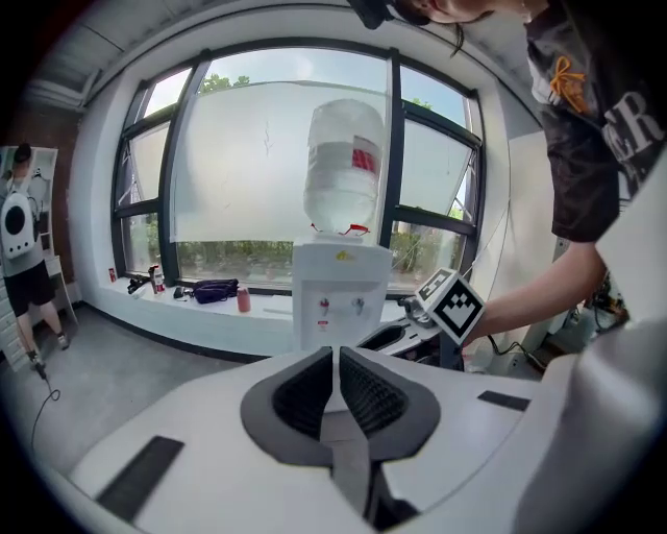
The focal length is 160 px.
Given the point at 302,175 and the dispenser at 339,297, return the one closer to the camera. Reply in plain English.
Of the two, the point at 302,175 and the dispenser at 339,297, the one nearest the camera is the dispenser at 339,297.

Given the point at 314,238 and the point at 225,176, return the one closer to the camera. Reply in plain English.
Of the two, the point at 314,238 and the point at 225,176, the one nearest the camera is the point at 314,238.

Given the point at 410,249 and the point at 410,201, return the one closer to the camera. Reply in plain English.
Of the two, the point at 410,249 and the point at 410,201, the one nearest the camera is the point at 410,201.

